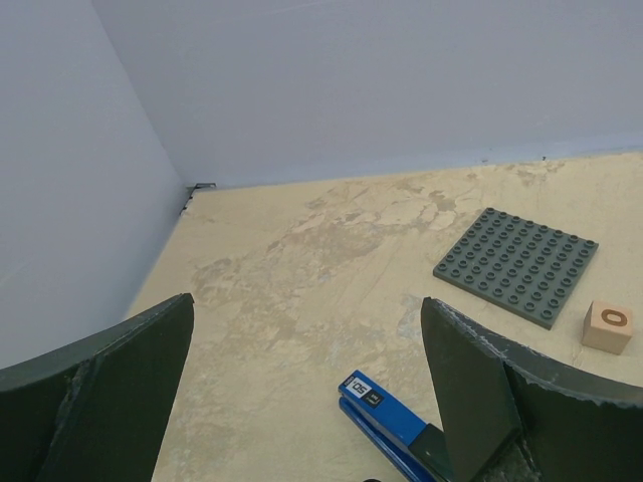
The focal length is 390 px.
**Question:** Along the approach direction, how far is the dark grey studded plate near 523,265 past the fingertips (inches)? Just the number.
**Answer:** 7.0

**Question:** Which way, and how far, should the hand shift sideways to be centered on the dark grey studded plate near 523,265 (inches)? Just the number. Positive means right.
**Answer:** 8.6

